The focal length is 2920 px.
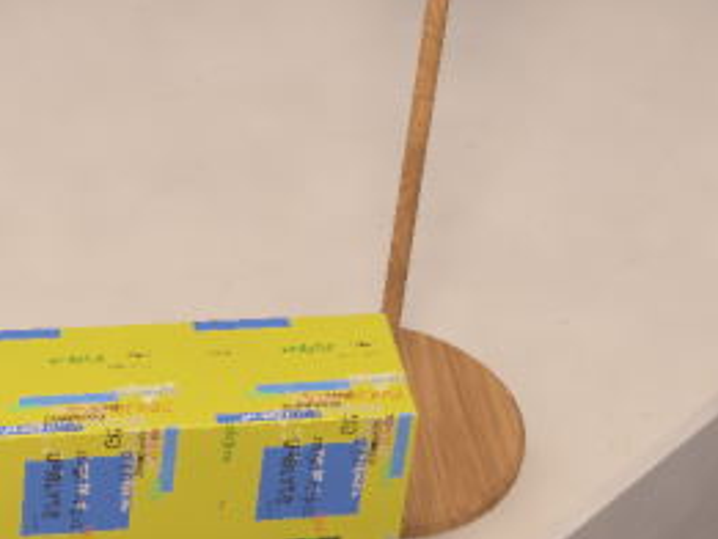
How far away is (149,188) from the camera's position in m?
1.51

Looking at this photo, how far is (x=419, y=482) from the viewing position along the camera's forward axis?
133.9 centimetres

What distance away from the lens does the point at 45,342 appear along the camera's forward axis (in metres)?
1.06

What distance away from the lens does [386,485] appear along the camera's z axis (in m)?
1.08

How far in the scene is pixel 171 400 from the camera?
104.8 cm

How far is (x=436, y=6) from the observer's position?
4.015 feet
